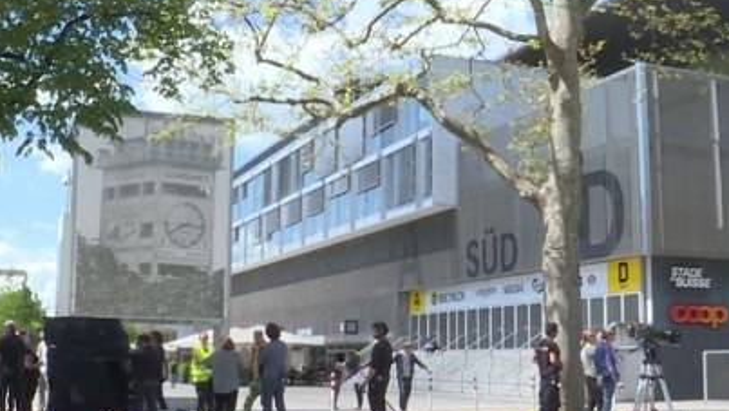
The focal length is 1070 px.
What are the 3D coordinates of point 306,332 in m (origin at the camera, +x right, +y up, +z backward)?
(-3.39, -7.42, -62.33)

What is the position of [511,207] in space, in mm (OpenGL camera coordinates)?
(5296, -70, -38776)

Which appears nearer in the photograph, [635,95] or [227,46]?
[227,46]

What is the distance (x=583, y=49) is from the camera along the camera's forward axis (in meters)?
25.1

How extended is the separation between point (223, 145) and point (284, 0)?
2.89 meters

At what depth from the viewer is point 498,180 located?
39.7 m

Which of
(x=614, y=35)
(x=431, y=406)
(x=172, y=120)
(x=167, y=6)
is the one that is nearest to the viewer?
(x=167, y=6)

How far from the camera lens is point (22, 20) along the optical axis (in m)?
14.8

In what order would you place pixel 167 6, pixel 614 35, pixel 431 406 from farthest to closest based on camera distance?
pixel 614 35 > pixel 431 406 > pixel 167 6

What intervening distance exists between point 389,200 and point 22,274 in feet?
66.8

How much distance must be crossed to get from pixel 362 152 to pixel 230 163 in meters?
30.9

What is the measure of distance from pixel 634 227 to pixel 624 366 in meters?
4.88

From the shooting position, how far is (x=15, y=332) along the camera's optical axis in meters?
17.0

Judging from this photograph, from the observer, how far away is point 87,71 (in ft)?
49.9

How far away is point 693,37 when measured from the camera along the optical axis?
72.4ft

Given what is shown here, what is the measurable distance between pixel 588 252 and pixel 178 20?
2115 centimetres

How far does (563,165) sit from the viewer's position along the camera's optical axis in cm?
1770

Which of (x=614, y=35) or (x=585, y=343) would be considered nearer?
(x=585, y=343)

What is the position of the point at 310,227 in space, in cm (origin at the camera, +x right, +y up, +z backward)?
(-307, -123, -6035)

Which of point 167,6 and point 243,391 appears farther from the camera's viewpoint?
point 243,391

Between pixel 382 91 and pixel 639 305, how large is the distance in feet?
53.1

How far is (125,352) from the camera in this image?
1553 cm

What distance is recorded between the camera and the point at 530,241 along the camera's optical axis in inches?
1479
